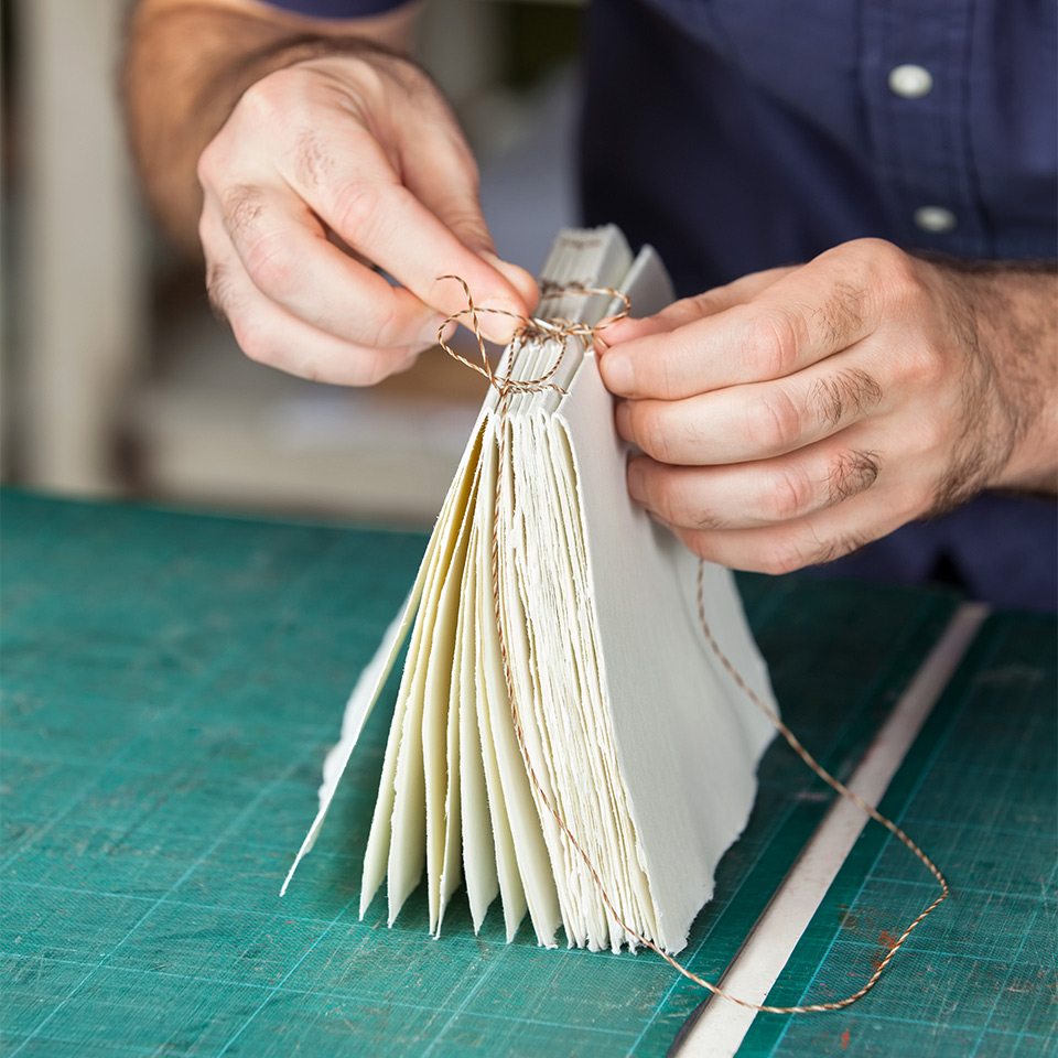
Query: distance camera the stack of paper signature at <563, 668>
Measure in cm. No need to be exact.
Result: 53
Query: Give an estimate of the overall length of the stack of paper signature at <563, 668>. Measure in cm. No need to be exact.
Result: 18
